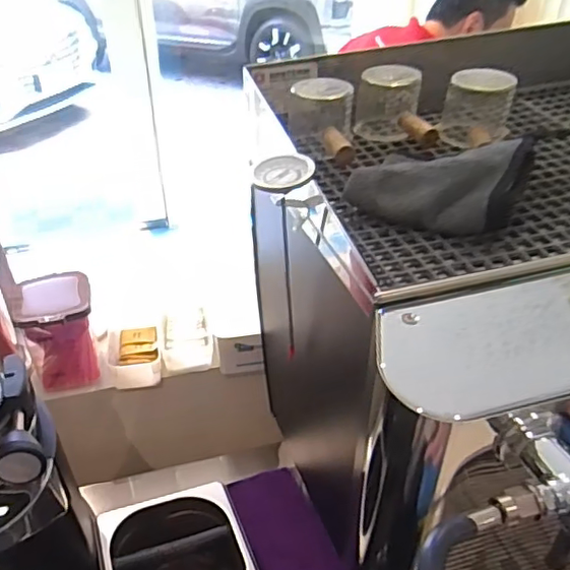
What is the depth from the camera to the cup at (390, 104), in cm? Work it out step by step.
Opposite edges: (353, 132), (437, 132)
True span across the view ~ 8.2 cm
Span in the image = 437 - 353 = 84 px
Focal length ~ 590 px
Distance from the camera = focal length * true span / span in the image = 590 * 8.2 / 84 = 57.6 cm
